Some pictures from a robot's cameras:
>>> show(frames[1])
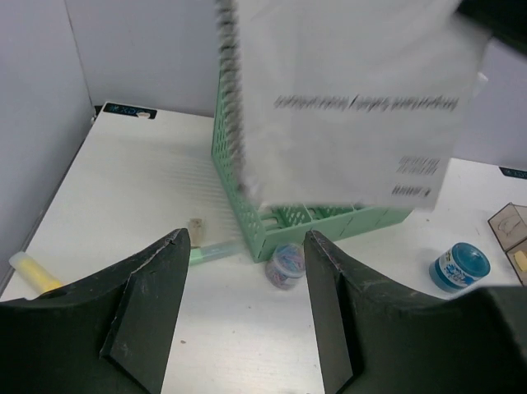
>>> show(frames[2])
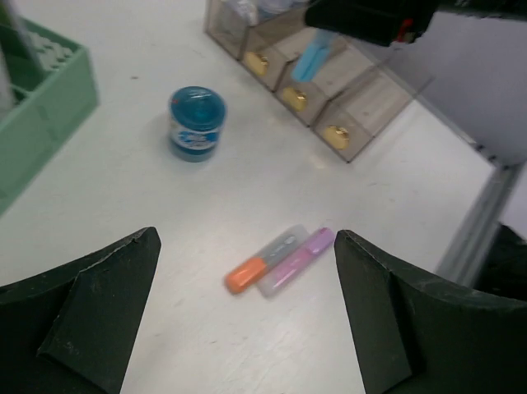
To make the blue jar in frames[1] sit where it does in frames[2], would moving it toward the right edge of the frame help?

No

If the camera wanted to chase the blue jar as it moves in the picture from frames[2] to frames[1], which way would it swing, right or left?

Right

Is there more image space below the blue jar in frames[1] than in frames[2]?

No

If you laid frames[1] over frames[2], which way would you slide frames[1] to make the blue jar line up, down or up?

Up

